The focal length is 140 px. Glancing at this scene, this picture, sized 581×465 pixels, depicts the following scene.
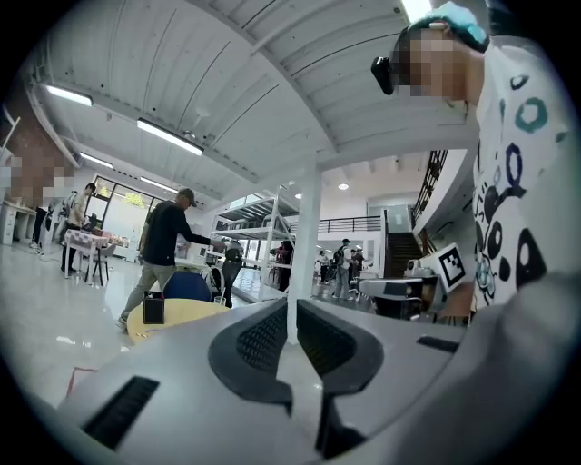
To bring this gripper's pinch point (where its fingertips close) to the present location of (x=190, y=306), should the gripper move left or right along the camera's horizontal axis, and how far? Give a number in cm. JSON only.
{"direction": "left", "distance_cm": 62.3}

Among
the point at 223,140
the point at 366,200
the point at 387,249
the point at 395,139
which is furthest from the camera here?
the point at 366,200

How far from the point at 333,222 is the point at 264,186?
6250 mm

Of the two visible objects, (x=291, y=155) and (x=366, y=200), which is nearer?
(x=291, y=155)

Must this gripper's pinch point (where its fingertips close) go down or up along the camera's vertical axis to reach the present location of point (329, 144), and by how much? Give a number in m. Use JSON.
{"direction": "up", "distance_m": 1.316}

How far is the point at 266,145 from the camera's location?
2179 millimetres

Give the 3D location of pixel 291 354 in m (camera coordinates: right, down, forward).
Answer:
(0.018, 1.595, 1.431)

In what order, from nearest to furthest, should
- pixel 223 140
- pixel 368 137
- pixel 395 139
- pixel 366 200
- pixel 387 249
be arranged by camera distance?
pixel 395 139 → pixel 368 137 → pixel 223 140 → pixel 387 249 → pixel 366 200

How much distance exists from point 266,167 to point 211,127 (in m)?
1.341

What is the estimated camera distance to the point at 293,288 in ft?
5.857

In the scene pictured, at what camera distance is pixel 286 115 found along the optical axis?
156.3 centimetres

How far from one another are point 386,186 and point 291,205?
25.579 ft

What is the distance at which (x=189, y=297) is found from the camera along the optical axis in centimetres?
102.4

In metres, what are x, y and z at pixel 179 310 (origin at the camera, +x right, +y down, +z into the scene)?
(-0.618, 0.435, 0.577)

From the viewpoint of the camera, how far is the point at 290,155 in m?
2.366

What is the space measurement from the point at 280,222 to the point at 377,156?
174.3 centimetres

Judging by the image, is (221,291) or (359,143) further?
(359,143)

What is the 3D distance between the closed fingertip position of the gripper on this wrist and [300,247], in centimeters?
177.2

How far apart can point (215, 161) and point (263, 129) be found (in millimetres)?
1208

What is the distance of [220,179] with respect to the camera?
11.369 feet

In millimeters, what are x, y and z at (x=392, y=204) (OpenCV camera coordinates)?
(6271, -1686, 7206)

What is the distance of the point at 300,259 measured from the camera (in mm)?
1836

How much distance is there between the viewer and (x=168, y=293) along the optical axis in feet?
2.873

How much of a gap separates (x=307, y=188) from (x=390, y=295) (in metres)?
2.035

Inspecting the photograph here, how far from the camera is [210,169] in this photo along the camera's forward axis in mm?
2995

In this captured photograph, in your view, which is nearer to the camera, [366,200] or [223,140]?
[223,140]

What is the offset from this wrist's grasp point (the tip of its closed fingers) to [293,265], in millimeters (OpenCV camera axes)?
(36, 413, 1759)
